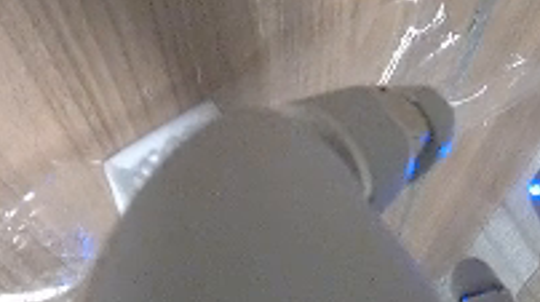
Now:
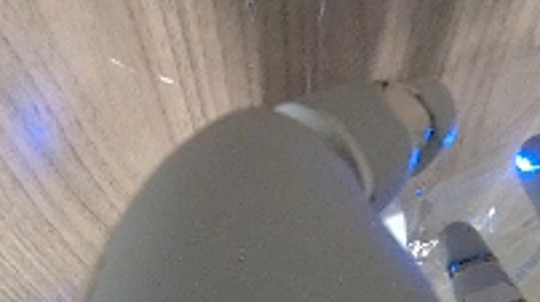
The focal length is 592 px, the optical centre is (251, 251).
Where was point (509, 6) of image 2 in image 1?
[329, 14]
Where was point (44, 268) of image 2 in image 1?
out of view
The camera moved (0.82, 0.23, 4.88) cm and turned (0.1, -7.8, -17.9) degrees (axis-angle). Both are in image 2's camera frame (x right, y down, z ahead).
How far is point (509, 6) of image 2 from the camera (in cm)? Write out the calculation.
Same point in image 1: (329, 14)
Lens distortion: small, but non-square pixels can throw off triangulation
Estimated depth ≈ 19.8 cm
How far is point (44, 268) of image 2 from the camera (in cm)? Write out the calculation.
Same point in image 1: out of view, so can't triangulate
Estimated depth ≈ 26.4 cm
